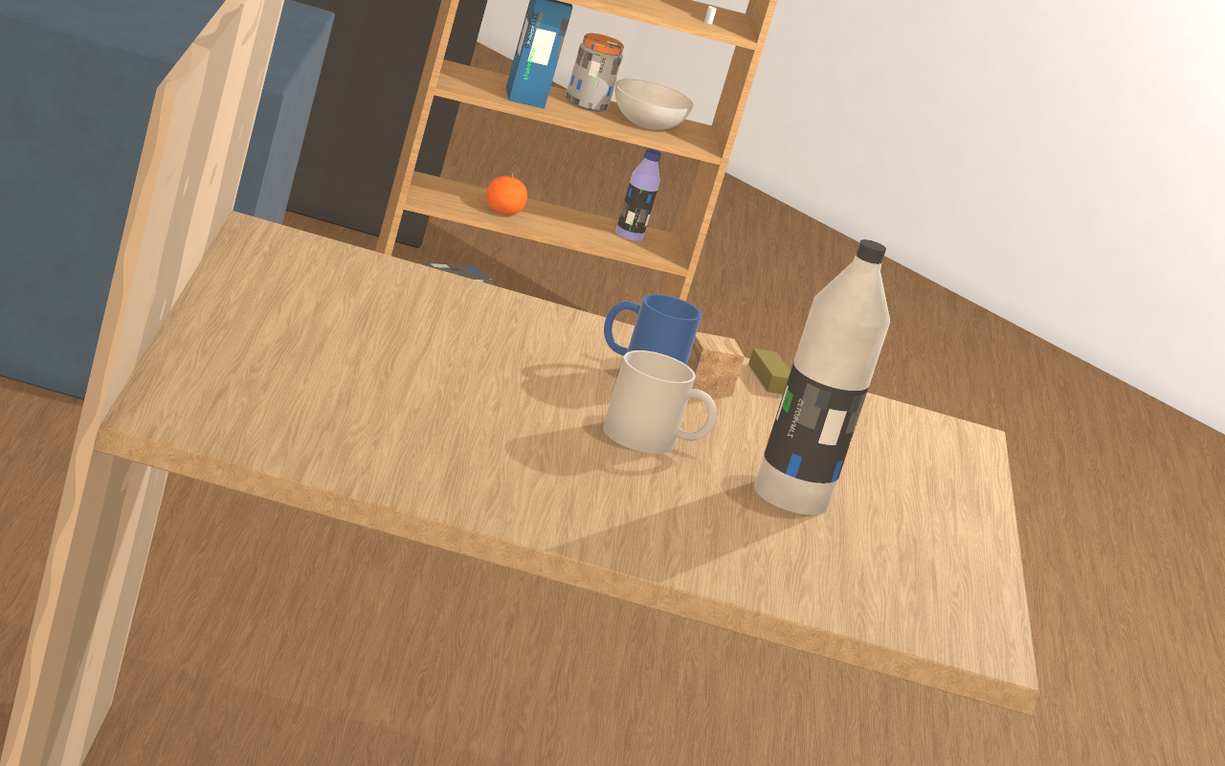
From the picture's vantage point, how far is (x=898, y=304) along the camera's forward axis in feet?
21.77

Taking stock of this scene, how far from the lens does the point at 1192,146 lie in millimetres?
6409

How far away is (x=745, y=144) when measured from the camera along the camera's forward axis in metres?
7.13

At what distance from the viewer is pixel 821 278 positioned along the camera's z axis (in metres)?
6.65

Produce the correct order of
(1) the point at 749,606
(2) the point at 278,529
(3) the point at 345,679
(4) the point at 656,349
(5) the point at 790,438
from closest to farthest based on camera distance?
(1) the point at 749,606 → (5) the point at 790,438 → (4) the point at 656,349 → (3) the point at 345,679 → (2) the point at 278,529

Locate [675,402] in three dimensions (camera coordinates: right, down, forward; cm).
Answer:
(7.0, 2.2, 353.4)

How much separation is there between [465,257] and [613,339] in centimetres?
243.0

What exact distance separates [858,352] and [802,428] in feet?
0.35

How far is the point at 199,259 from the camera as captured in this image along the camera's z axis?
369.8cm

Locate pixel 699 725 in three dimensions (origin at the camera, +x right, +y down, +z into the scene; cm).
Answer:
(12.6, 49.9, 458.7)

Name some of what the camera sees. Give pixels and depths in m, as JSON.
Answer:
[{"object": "bottle", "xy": [827, 388], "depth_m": 3.453}]

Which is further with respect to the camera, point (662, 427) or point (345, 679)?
point (345, 679)

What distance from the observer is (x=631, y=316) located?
6112mm

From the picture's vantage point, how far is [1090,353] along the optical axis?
661.7 cm

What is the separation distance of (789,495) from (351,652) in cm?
117.7

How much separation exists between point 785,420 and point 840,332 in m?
0.13

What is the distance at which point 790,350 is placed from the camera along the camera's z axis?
618.1 centimetres

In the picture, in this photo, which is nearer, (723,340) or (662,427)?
(662,427)
